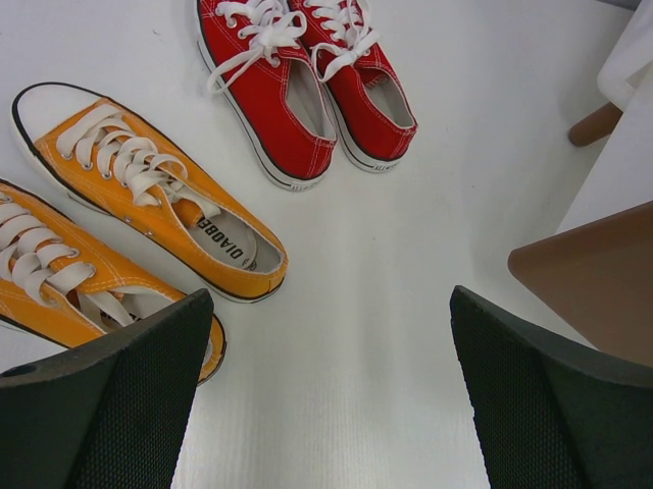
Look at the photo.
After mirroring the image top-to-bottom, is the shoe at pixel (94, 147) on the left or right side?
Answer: Left.
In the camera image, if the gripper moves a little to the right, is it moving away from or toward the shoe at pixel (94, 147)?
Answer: Away from.
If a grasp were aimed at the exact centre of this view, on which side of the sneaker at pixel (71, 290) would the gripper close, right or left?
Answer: Right.
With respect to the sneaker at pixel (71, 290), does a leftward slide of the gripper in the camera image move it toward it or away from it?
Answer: Toward it.
